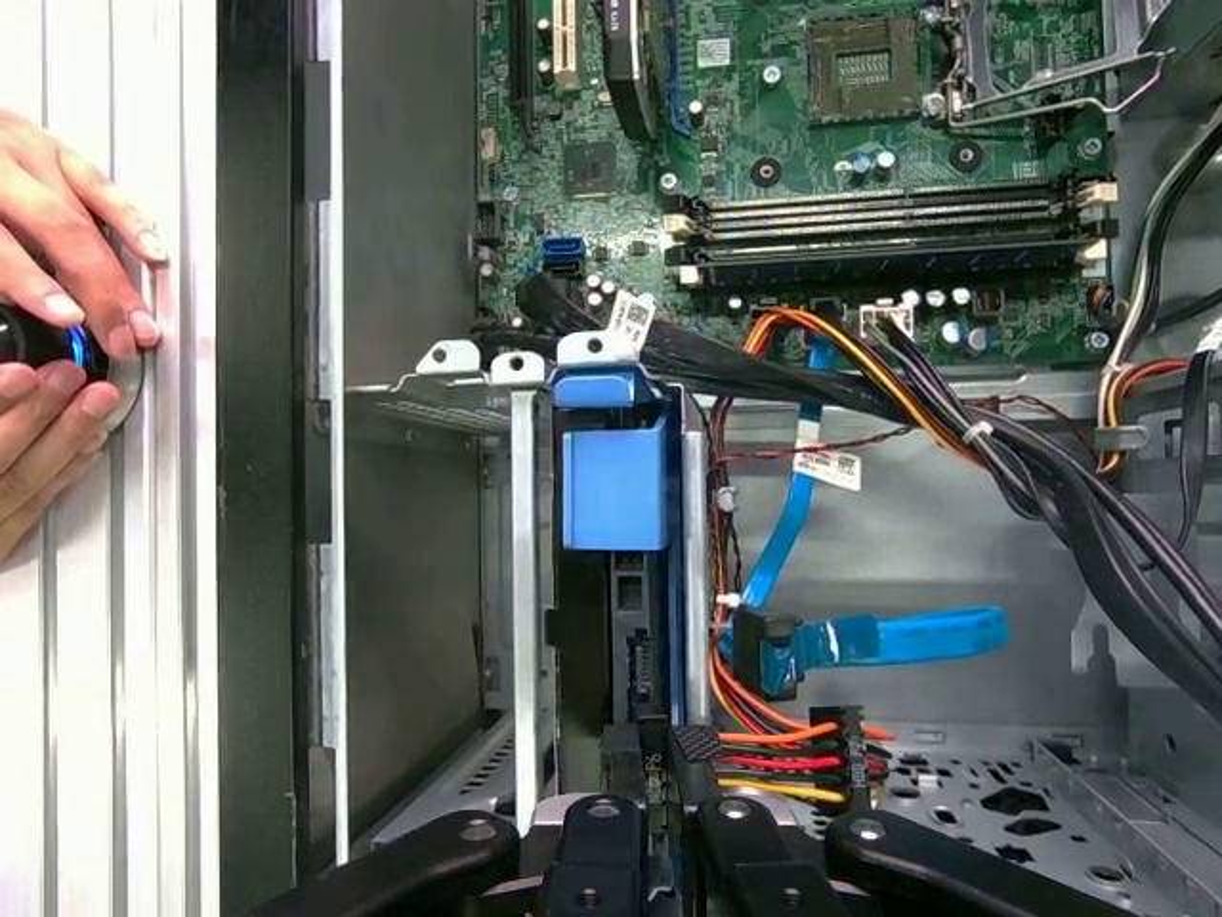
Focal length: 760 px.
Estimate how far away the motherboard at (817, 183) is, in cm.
28.7
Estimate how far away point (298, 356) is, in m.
0.164
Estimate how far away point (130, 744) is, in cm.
36.5
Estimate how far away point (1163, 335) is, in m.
0.280
